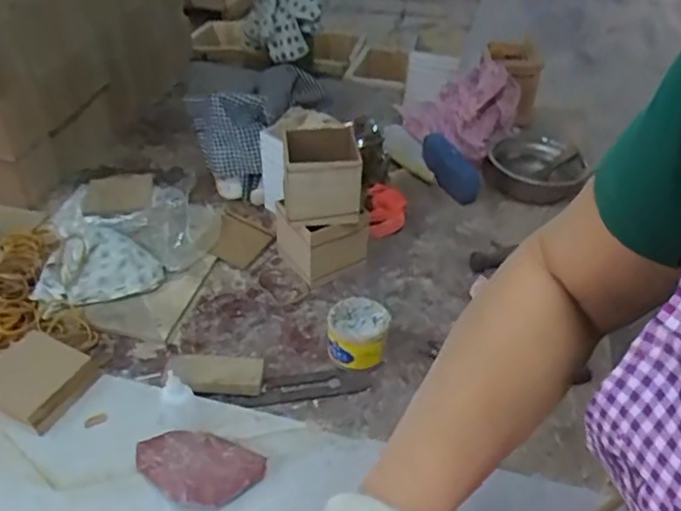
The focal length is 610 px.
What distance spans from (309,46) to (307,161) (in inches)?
22.54

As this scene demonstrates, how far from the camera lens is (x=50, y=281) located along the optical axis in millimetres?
820

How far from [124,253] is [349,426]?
402mm

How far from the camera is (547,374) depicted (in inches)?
14.64

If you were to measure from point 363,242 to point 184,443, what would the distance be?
1.237 feet

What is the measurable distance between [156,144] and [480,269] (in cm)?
65.0

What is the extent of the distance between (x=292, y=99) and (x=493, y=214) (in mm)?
449

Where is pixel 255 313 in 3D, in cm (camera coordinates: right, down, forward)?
(-11.7, 8.0, 83.9)

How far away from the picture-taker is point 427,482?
0.321 metres

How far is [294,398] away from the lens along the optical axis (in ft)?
2.397

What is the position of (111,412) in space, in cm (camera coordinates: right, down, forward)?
(-25.9, 17.8, 68.9)

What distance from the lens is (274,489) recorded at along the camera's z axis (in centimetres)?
61.9

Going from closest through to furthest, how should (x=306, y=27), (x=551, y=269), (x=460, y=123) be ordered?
1. (x=551, y=269)
2. (x=460, y=123)
3. (x=306, y=27)

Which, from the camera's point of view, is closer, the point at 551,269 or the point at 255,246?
the point at 551,269

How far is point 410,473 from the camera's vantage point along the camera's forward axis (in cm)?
32.3

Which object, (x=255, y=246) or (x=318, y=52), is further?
(x=318, y=52)

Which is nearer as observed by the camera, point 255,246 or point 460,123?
point 255,246

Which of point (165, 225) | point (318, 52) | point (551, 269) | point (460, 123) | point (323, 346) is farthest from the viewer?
point (318, 52)

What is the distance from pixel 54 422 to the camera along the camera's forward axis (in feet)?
2.214

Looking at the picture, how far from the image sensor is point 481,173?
108.7cm

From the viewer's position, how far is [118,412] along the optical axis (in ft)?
2.262

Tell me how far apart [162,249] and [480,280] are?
0.475m

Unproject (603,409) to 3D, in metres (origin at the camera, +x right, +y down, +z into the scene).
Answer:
(0.127, 0.074, 0.294)
